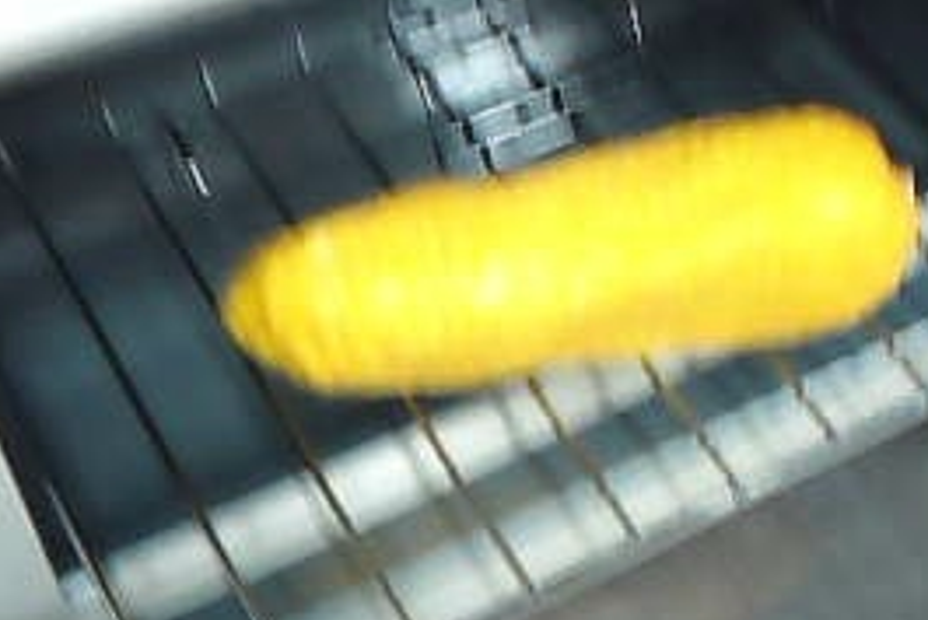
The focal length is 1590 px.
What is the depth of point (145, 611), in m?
0.330
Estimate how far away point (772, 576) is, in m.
0.390
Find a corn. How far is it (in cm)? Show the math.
Pixel: (747, 225)
Edges: (226, 301), (914, 209)
Apparent size = sqrt((914 - 226)^2 + (301 - 209)^2) = 694 px
Physical size: about 13.5 cm
Distance = focal length * physical size / apparent size = 1590 * 13.5 / 694 = 30.9 cm
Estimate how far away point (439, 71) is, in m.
0.431
